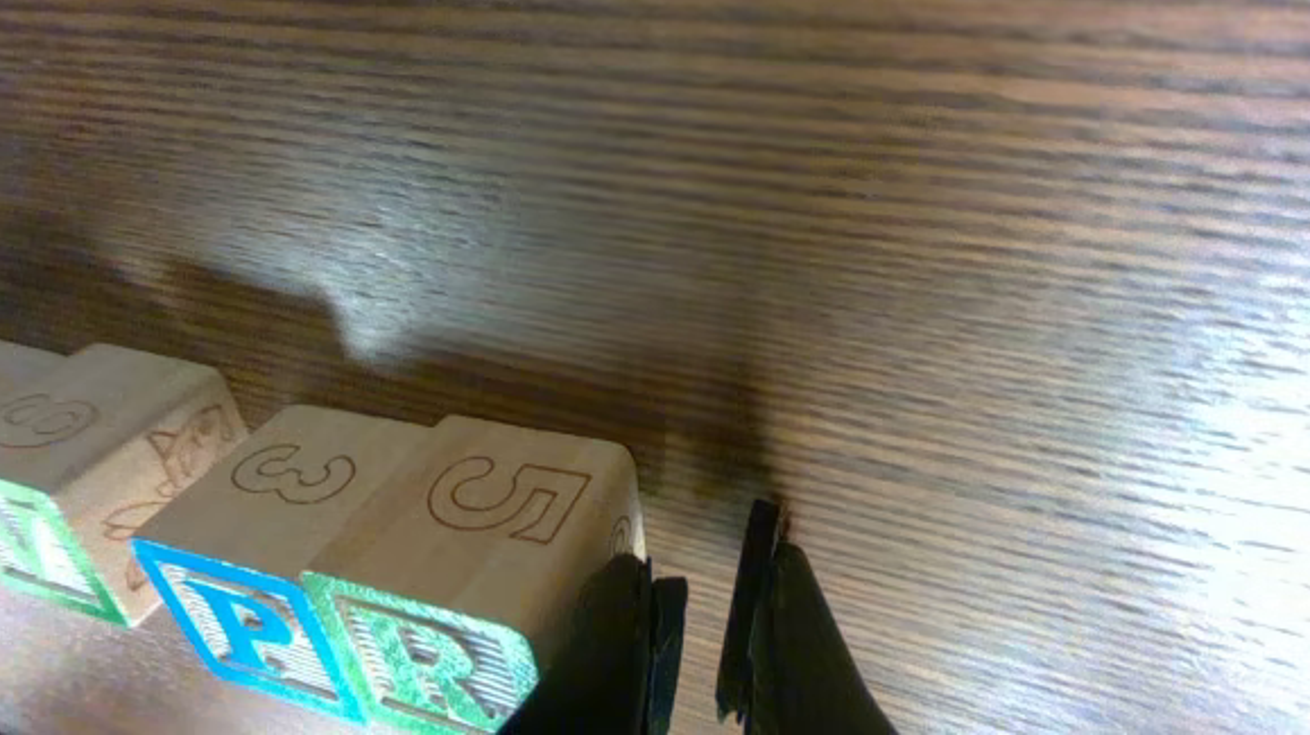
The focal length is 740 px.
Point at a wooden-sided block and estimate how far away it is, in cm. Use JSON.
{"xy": [229, 543], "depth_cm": 9.0}
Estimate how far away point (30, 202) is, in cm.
11.5
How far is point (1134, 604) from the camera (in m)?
0.085
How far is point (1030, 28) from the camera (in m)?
0.060
